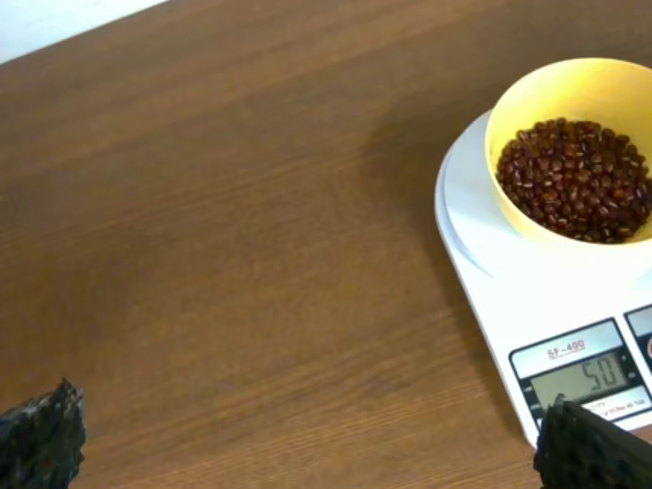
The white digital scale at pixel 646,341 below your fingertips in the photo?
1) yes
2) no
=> 2) no
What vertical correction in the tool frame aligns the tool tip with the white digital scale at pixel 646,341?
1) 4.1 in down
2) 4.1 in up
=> 1) 4.1 in down
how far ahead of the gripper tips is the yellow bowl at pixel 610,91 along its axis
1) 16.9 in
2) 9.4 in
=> 2) 9.4 in
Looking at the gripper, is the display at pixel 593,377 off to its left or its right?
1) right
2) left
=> 1) right
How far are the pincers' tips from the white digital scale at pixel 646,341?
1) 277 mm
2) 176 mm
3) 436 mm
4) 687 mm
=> 1) 277 mm
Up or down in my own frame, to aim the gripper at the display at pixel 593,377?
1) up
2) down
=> 2) down
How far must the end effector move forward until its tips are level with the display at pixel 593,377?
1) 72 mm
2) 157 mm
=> 2) 157 mm
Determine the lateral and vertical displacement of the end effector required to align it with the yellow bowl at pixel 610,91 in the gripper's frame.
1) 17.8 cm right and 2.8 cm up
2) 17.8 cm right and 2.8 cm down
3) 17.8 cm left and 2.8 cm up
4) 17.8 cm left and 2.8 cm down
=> 1) 17.8 cm right and 2.8 cm up
